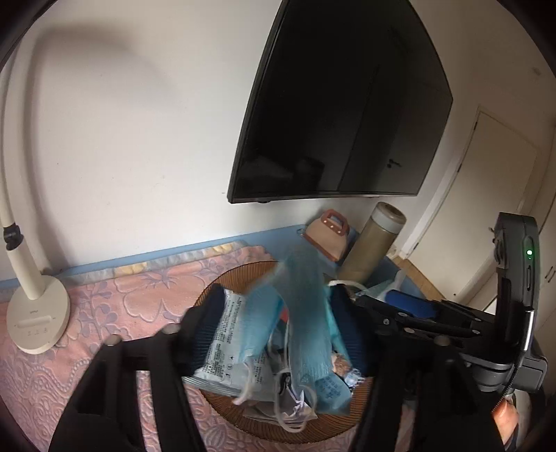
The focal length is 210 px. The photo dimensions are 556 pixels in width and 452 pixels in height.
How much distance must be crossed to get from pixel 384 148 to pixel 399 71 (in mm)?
195

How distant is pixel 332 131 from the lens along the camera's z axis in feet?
1.020

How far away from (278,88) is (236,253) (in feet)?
1.035

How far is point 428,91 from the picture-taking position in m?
0.399

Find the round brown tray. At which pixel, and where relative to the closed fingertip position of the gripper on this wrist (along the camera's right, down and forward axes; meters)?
[243,275], offset (-0.046, 0.028, 0.176)

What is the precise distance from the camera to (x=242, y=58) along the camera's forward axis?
247mm

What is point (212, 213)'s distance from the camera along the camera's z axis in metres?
0.410

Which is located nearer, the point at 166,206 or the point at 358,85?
the point at 358,85

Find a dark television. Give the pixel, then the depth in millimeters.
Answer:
(341,104), 283 millimeters

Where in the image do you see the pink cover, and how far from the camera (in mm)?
(122, 296), 263 mm

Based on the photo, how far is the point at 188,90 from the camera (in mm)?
241

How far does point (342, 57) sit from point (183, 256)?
44.0 centimetres

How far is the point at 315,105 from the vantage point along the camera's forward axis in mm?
262

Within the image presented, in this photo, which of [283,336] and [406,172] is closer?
[283,336]

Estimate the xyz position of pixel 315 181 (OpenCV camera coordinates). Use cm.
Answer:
(6.9, -9.0, 36.5)

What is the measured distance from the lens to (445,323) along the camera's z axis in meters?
0.130

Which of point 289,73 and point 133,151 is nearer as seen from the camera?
point 289,73

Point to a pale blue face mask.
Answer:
(306,313)

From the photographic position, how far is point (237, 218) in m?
0.458

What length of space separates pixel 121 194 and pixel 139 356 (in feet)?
1.003

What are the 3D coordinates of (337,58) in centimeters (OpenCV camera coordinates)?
(8.9, -24.9, 22.2)

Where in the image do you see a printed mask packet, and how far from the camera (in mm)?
(229, 348), 188 mm
